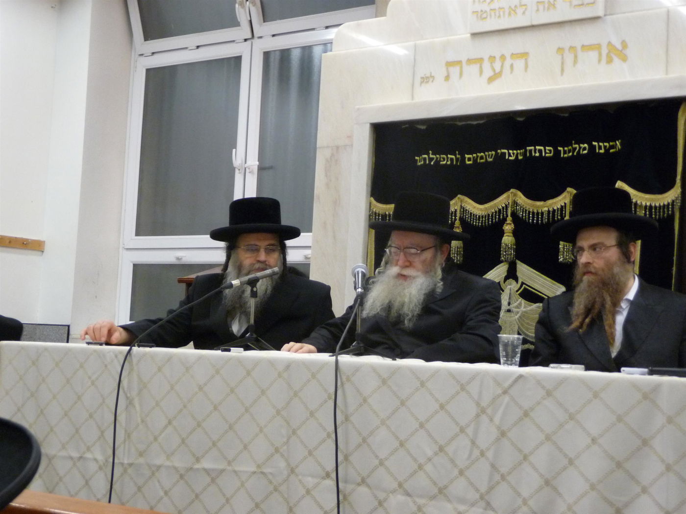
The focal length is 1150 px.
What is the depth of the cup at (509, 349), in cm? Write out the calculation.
Edge pixels: (510, 334), (510, 366)
Physical size across the line of sight ≈ 9.1 cm
Size in pixels = 366 − 334 = 32 px
Depth = focal length × physical size ÷ size in pixels = 1150 × 9.1 ÷ 32 = 327.0 cm
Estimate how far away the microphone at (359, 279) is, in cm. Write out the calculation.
Edge pixels: (359, 263), (359, 295)
Physical size across the line of sight ≈ 9.9 cm
Size in pixels = 295 − 263 = 32 px
Depth = focal length × physical size ÷ size in pixels = 1150 × 9.9 ÷ 32 = 355.8 cm
